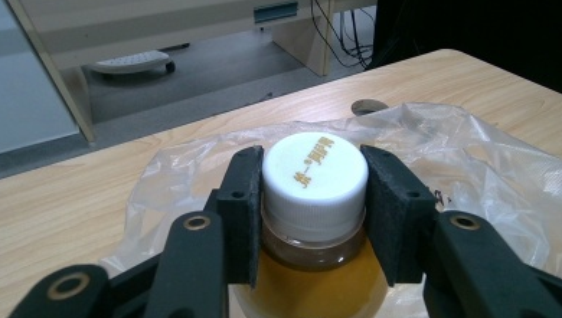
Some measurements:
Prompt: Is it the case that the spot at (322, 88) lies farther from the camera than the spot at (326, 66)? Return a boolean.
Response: False

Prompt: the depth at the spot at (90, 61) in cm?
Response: 115 centimetres

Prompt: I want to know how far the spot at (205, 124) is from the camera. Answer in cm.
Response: 39 centimetres

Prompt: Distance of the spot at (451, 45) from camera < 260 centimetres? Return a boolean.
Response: True

